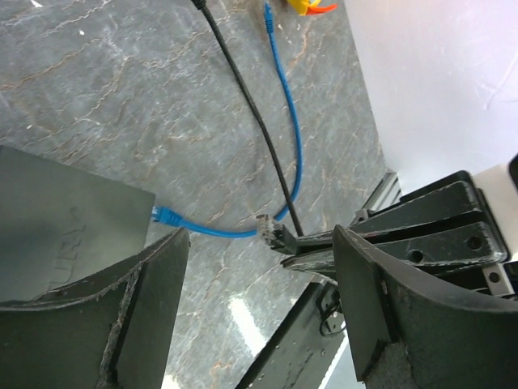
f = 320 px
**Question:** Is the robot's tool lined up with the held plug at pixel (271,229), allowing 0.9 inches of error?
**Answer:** Yes.

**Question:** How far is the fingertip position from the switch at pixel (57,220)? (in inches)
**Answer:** 5.2 inches.

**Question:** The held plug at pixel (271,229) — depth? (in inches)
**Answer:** 6.4 inches.

